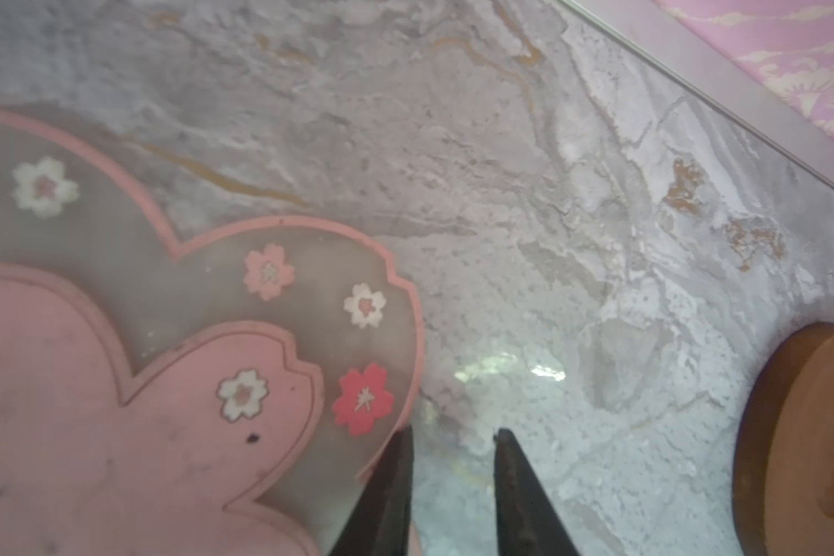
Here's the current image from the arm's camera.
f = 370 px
Query: Distance of the brown disc at (x=828, y=432) from the lens in centimetres? Leave out the unit.
Result: 15.5
Query: Is the brown disc at (x=828, y=432) leftward or rightward of the gripper?
Result: right
